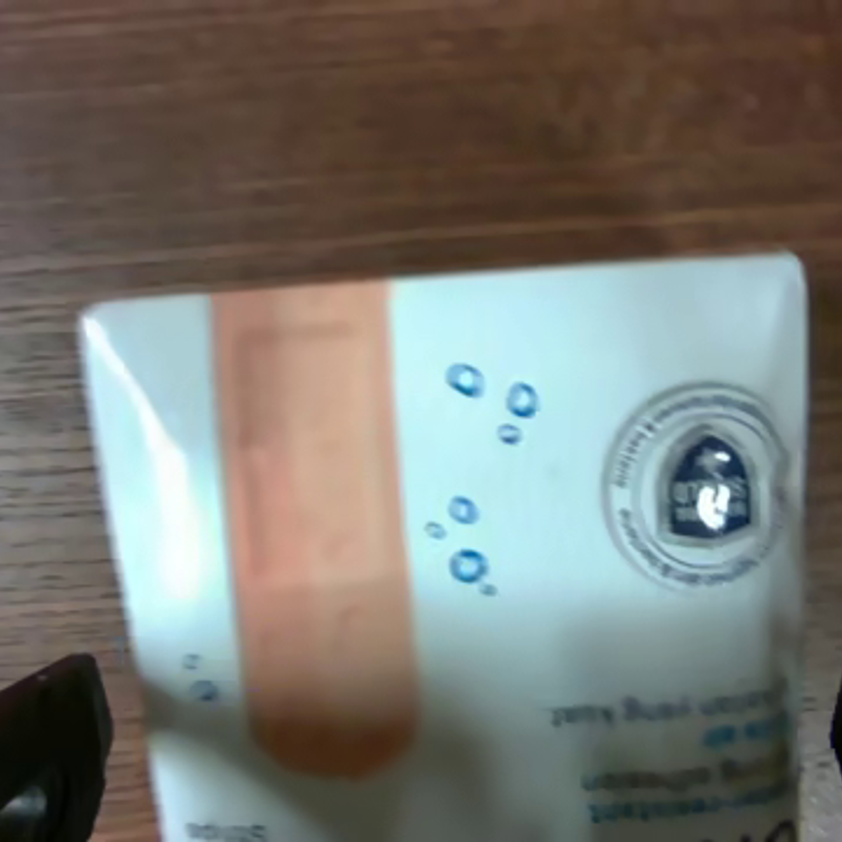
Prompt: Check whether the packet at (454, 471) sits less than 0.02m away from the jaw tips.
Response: no

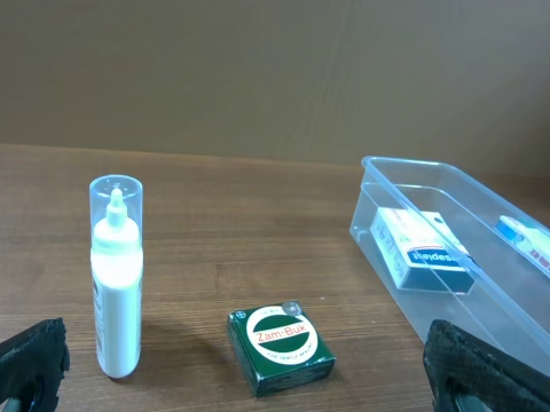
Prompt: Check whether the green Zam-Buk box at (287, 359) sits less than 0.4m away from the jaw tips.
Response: yes

